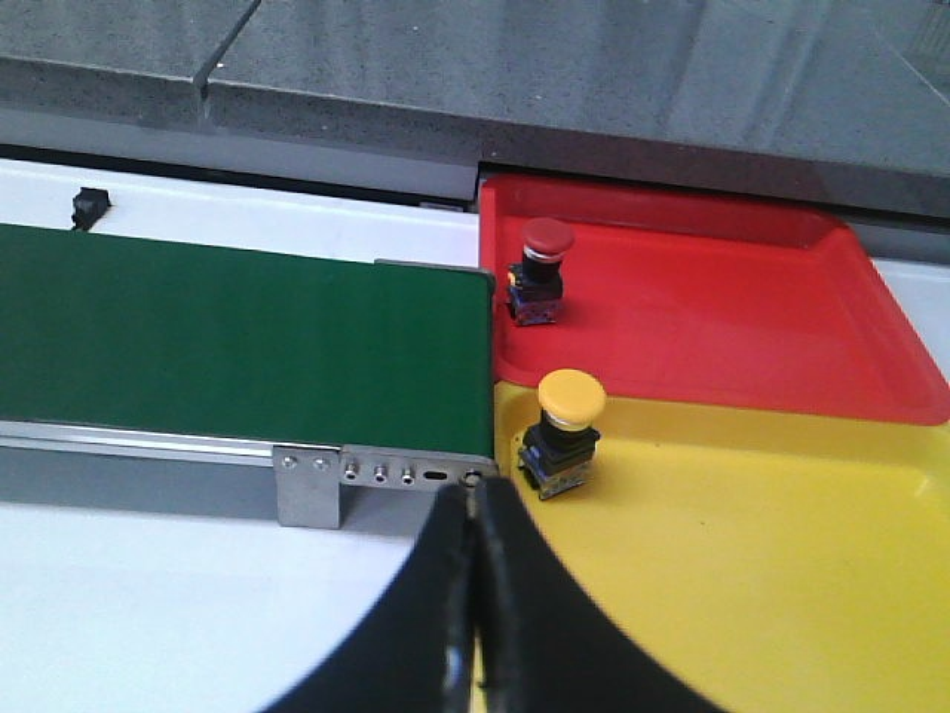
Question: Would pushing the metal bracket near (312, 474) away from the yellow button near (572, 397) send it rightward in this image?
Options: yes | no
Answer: no

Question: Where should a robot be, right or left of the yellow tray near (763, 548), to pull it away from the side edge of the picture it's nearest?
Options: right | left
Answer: left

